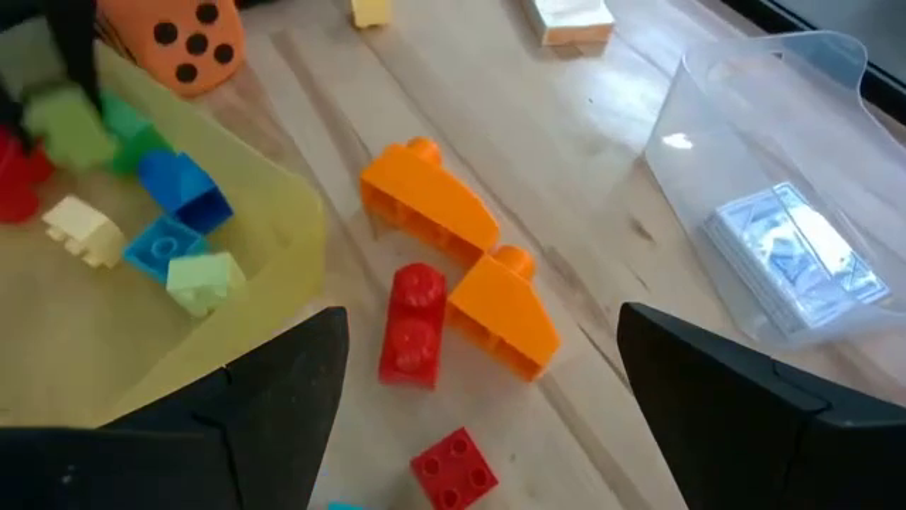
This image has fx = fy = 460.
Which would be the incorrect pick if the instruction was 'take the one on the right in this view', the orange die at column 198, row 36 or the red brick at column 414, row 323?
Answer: the orange die
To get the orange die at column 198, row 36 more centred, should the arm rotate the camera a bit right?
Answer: no
